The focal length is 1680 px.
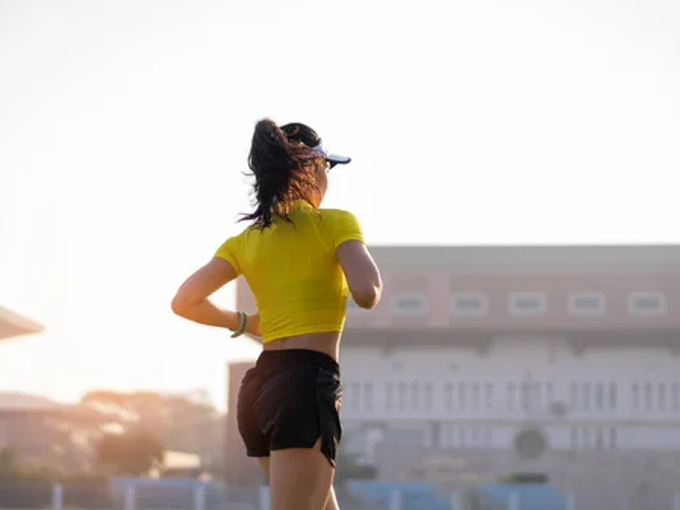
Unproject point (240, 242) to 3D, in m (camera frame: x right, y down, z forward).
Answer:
(-0.23, -0.03, 3.96)

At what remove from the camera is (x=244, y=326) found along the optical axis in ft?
13.6

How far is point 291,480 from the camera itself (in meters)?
3.71

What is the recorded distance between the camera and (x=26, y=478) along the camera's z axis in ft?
199

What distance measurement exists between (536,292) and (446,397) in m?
6.58

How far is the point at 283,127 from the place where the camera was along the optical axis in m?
3.94

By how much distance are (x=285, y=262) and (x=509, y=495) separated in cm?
5067

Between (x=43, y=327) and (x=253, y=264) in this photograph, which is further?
(x=43, y=327)

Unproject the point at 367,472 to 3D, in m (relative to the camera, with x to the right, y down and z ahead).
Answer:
(1.20, 9.61, 74.24)

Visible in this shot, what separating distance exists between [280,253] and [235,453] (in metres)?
74.3

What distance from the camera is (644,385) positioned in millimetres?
79296

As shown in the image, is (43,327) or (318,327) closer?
(318,327)

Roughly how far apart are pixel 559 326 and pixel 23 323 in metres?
24.6

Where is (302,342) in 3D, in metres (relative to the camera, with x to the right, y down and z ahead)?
(-0.09, 0.20, 3.80)

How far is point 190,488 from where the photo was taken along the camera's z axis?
47130mm

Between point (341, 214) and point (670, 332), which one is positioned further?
point (670, 332)

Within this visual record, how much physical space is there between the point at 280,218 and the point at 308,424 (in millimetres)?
487

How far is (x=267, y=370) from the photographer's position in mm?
3847

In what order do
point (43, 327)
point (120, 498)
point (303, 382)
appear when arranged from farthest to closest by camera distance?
1. point (43, 327)
2. point (120, 498)
3. point (303, 382)

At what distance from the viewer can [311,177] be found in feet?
12.9

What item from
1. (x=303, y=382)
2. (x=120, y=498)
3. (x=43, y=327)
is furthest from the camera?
(x=43, y=327)

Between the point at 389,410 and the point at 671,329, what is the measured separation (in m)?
13.7

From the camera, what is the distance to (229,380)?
251 feet
